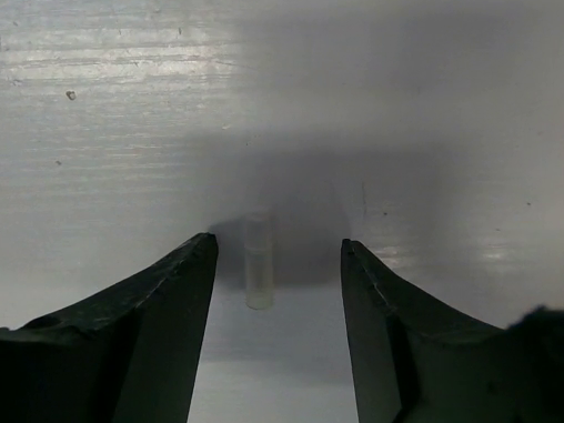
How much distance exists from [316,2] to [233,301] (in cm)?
10.6

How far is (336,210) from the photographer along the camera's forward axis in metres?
0.15

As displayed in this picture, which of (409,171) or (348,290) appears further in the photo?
(409,171)

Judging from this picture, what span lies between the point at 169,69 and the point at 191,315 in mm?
76

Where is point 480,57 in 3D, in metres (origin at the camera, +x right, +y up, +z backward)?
(0.064, 0.050, -0.137)

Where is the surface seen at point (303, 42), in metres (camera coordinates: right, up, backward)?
(0.007, 0.053, -0.135)

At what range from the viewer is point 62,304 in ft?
0.53

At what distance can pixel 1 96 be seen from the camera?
0.14 meters

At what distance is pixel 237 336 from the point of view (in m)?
0.17

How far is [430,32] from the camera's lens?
0.13m

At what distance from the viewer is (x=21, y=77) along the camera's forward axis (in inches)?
5.37

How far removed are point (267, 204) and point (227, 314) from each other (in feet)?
0.15

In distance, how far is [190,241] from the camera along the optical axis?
140 millimetres

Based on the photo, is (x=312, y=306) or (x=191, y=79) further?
(x=312, y=306)

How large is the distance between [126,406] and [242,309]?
8.8 cm

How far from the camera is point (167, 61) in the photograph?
136 millimetres

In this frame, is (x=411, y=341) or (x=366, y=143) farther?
(x=366, y=143)

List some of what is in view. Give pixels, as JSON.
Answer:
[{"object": "small clear tube", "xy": [258, 262]}]
